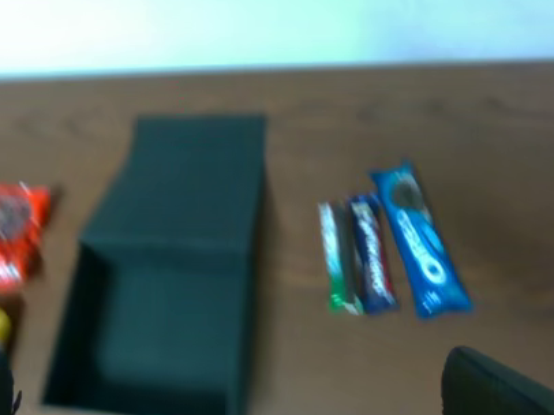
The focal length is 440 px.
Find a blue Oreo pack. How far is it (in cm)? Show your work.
Pixel: (435, 284)
Opposite edges: (397, 168), (444, 310)
Span in pixels = sqrt((444 - 397)^2 + (310 - 168)^2) = 150 px
Physical span: about 17.0 cm
Depth = focal length * physical span / span in pixels = 440 * 17.0 / 150 = 49.9 cm
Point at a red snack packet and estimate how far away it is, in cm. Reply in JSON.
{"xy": [4, 247], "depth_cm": 57.5}
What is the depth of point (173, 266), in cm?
54.1
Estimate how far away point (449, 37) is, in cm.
61.4
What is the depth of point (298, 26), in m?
0.632
